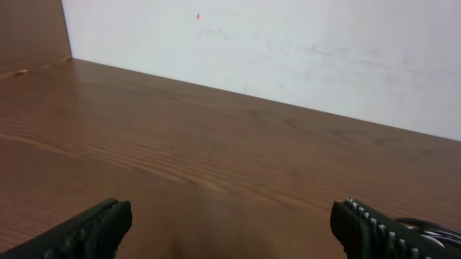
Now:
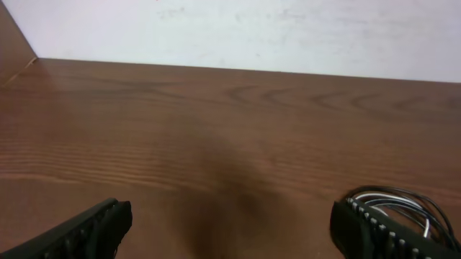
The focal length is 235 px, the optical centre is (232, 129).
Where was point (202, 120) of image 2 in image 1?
[219, 128]
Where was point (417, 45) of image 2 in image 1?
[439, 99]
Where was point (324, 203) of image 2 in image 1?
hidden
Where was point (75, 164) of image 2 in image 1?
[77, 139]
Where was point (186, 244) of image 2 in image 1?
[184, 239]
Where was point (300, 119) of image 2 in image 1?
[321, 145]
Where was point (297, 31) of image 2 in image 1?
[322, 67]
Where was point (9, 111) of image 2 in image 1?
[28, 88]
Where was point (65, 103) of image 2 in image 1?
[85, 91]
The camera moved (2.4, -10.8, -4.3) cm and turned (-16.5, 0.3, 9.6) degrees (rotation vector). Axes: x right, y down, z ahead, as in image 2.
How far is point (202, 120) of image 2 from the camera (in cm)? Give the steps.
In image 1: (219, 128)
Lens distortion: small
Corrected for the turn = (219, 128) rotated by (16.5, -0.3, -9.6) degrees = (211, 61)
Shift in y = 61 - 120 = -59 px
Pixels from centre = 61 - 129 = -68 px
Depth = (focal length × move down - pixels from centre × move ahead) / shift = (235 × (-10.8) - (-68) × (-4.3)) / (-59) = (-2538 - 292.4) / (-59) = -2830.4 / (-59) = 48.0 cm
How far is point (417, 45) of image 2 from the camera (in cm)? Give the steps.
In image 1: (439, 99)
Lens distortion: small
Corrected for the turn = (439, 99) rotated by (16.5, -0.3, -9.6) degrees = (444, -13)
Shift in y = -13 - 45 = -58 px
Pixels from centre = -13 - 129 = -142 px
Depth = (focal length × move down - pixels from centre × move ahead) / shift = (235 × (-10.8) - (-142) × (-4.3)) / (-58) = (-2538 - 610.6) / (-58) = -3148.6 / (-58) = 54.3 cm
